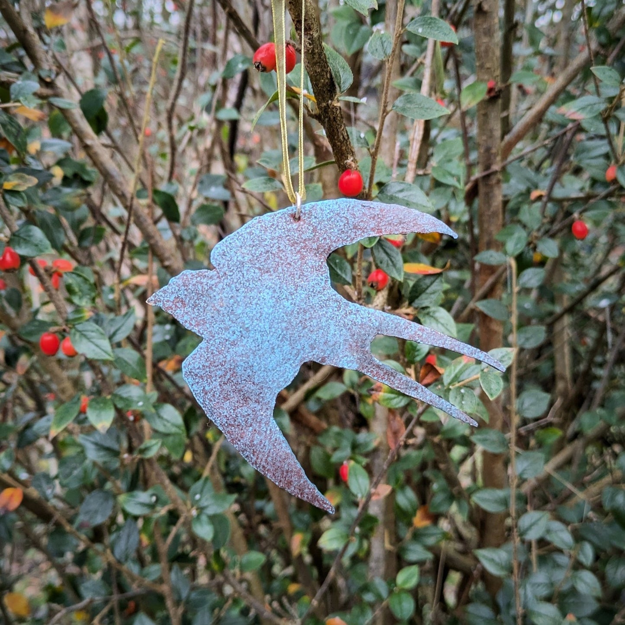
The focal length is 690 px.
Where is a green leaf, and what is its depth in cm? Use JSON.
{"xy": [418, 107], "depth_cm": 22.0}
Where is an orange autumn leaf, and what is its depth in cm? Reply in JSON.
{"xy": [394, 429], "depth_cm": 28.0}
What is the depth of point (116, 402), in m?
0.288
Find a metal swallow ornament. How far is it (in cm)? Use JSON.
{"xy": [290, 324], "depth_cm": 18.6}
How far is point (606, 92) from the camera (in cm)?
29.9
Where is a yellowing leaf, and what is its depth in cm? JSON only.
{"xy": [422, 269], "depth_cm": 25.4}
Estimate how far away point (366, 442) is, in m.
0.335
